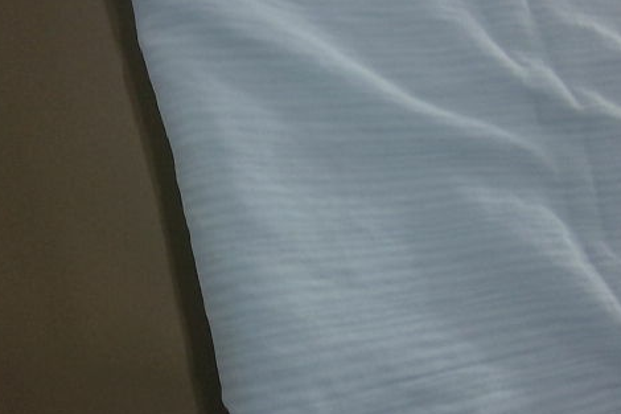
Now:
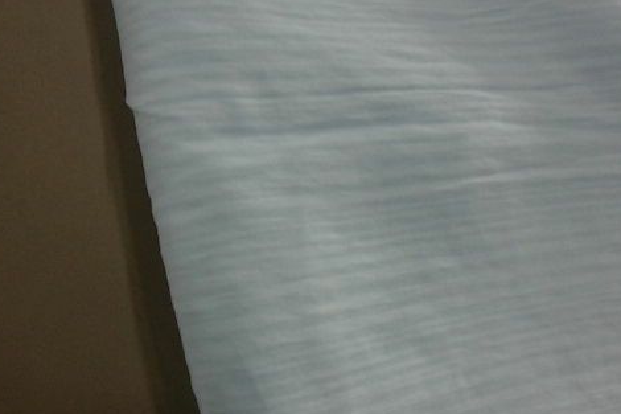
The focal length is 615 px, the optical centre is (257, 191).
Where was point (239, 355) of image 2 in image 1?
out of view
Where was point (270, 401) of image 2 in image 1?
out of view
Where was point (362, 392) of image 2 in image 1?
out of view
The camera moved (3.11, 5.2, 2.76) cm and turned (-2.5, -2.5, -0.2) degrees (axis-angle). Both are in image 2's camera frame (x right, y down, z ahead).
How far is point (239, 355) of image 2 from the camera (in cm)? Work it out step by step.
In image 1: out of view, so can't triangulate
Depth ≈ 17.4 cm
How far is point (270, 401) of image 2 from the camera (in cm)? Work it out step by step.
In image 1: out of view, so can't triangulate
Depth ≈ 17.2 cm
